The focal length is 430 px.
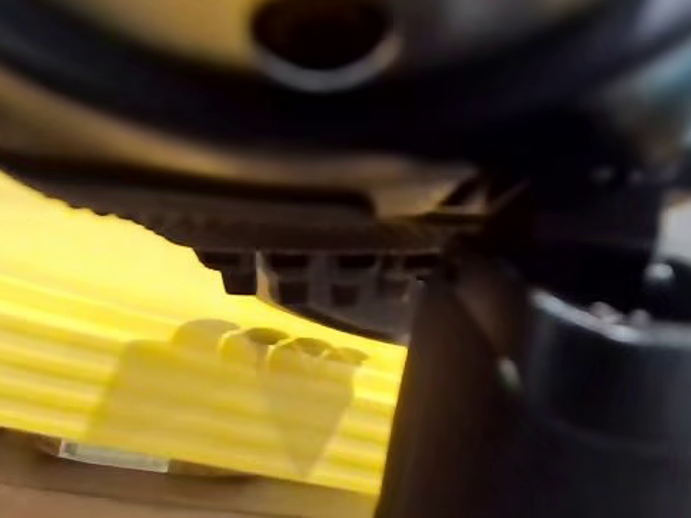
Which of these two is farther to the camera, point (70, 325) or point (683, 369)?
point (70, 325)

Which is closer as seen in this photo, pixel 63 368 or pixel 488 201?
pixel 488 201

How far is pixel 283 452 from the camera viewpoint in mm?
155

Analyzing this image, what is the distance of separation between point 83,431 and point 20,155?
12.6 centimetres

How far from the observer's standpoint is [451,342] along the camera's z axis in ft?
0.173

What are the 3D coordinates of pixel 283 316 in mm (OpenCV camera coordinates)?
(-23, 22, 158)

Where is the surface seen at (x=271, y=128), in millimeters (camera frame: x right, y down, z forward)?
(-8, -13, 46)

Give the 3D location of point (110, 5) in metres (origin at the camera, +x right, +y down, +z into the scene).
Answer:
(-0.021, -0.023, 0.040)

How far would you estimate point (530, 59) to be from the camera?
4.4 cm

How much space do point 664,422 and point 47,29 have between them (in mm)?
68

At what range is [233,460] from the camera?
151mm

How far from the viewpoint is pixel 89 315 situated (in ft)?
0.446

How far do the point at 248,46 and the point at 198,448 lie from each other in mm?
145

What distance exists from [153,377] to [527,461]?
0.132 m

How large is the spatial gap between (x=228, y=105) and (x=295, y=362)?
118 mm

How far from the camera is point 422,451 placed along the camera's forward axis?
54 millimetres

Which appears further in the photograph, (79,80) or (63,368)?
(63,368)

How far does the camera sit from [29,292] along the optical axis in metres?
0.133

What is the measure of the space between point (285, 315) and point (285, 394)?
1.15 inches

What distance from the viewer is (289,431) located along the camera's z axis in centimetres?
15.4

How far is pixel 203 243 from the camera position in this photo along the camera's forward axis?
6.9cm
